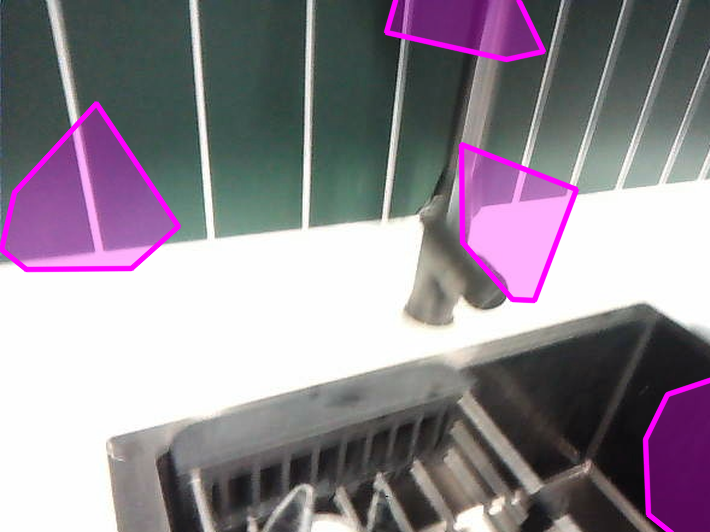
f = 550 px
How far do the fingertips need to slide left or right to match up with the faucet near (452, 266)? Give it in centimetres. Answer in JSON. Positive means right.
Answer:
{"right_cm": 4.8}
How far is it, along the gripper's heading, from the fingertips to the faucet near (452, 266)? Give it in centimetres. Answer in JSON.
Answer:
{"value_cm": 29.5}
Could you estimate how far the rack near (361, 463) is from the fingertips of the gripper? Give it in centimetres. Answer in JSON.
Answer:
{"value_cm": 31.4}
